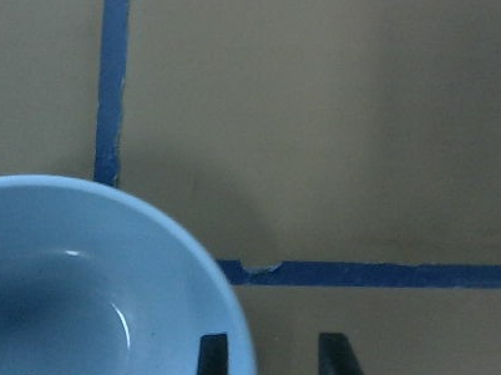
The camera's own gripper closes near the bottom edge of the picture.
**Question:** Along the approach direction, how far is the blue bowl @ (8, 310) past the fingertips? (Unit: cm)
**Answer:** 6.7 cm

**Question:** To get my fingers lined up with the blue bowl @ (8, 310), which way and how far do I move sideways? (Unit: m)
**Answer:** 0.100 m left

